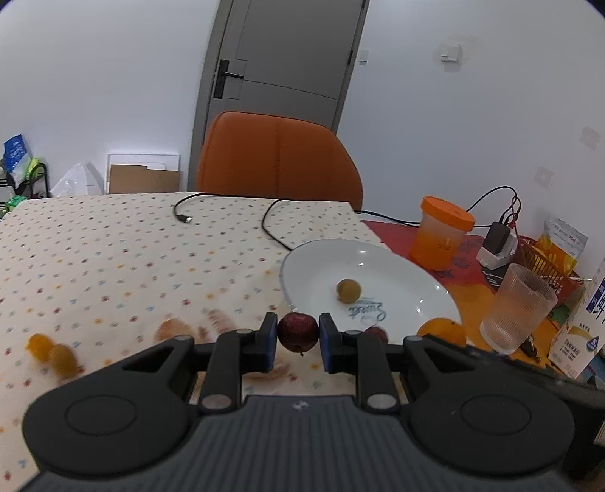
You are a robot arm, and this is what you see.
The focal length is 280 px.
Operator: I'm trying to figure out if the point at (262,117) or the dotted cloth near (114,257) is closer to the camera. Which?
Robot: The dotted cloth near (114,257)
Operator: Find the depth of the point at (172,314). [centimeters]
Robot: Approx. 24.6 centimetres
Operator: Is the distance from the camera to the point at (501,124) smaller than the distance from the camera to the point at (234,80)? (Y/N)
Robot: Y
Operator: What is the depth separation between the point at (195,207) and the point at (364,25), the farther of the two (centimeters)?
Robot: Approx. 89.4 centimetres
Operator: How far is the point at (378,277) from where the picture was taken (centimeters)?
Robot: Approx. 36.4 centimetres
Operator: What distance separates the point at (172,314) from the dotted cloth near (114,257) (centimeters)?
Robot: Approx. 12.7 centimetres
